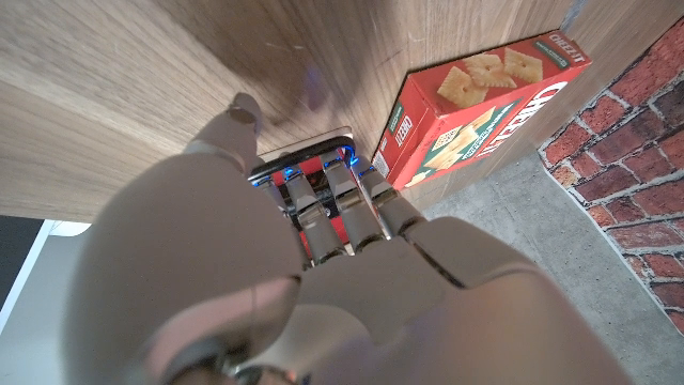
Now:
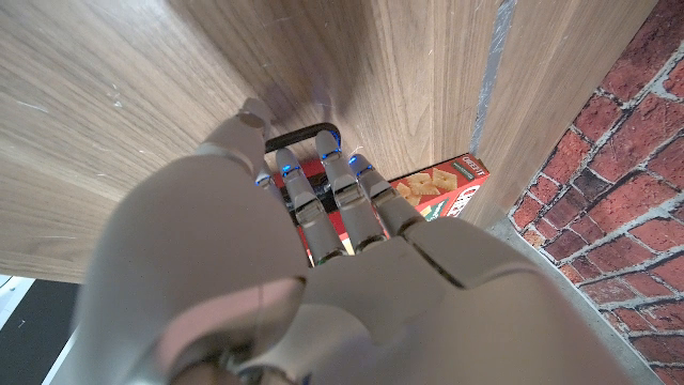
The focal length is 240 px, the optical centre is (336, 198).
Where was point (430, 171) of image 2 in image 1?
[500, 52]
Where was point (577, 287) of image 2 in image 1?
[604, 230]
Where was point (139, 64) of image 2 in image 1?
out of view
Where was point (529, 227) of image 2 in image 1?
[563, 163]
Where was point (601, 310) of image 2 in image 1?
[625, 255]
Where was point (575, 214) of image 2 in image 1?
[637, 146]
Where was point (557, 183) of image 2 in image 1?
[626, 105]
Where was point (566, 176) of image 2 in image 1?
[646, 94]
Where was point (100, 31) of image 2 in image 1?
out of view
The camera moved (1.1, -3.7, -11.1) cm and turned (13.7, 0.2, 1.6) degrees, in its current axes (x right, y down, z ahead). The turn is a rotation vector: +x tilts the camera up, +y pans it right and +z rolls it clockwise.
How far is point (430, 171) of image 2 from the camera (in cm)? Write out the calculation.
Same point in image 1: (500, 52)
Lens distortion: small, but non-square pixels can throw off triangulation
Estimated depth ~ 36.6 cm
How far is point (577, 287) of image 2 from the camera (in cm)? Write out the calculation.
Same point in image 1: (604, 230)
Lens distortion: small, but non-square pixels can throw off triangulation
Estimated depth ~ 82.9 cm
